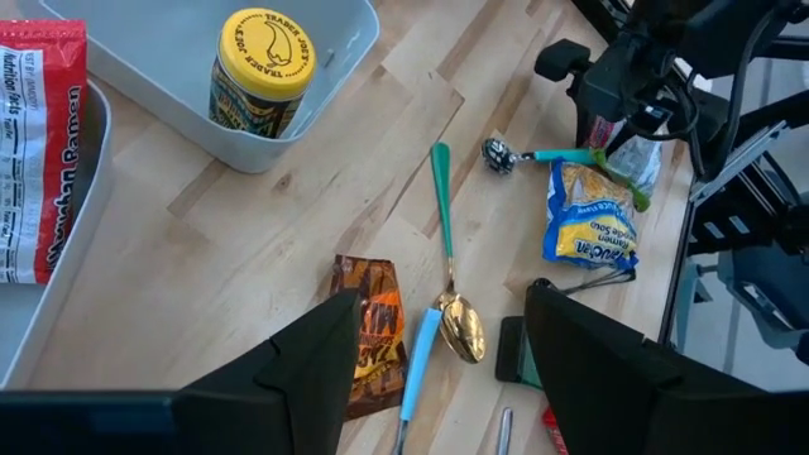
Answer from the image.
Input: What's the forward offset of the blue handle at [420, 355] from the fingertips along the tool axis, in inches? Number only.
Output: 6.9
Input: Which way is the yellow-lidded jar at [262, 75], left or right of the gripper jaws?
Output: left
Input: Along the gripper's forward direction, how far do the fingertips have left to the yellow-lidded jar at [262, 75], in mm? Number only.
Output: 125
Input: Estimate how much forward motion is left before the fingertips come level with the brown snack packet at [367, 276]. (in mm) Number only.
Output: 166
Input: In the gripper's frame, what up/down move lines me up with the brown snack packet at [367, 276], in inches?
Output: 2.9 down
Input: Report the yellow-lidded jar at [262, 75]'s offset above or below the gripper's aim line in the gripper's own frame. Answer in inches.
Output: 2.3 up
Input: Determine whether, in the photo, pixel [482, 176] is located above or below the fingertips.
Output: above
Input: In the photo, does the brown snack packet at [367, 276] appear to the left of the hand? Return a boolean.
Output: true
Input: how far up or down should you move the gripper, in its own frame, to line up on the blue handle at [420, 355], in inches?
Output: 5.8 down
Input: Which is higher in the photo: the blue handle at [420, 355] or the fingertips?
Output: the fingertips
